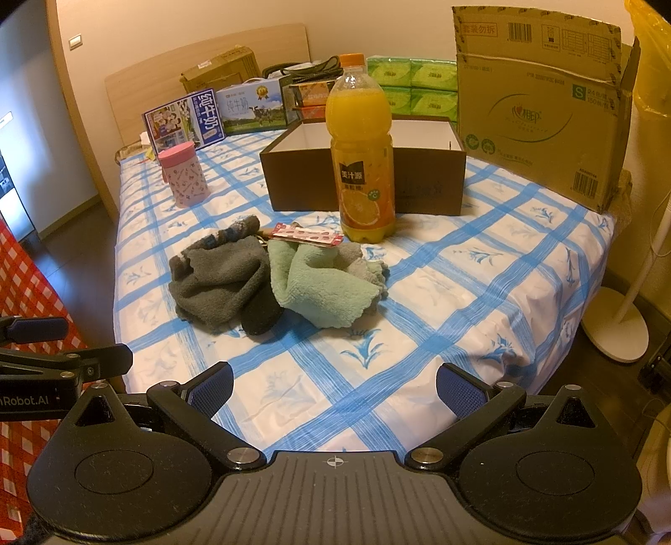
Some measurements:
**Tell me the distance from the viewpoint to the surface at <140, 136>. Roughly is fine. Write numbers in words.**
One hundred thirty-eight centimetres.

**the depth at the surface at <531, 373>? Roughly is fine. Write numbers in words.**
Thirty-four centimetres.

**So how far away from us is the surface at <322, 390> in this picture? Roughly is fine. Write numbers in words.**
Thirty centimetres.

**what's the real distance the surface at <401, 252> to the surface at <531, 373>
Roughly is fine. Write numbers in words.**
Twenty-five centimetres.

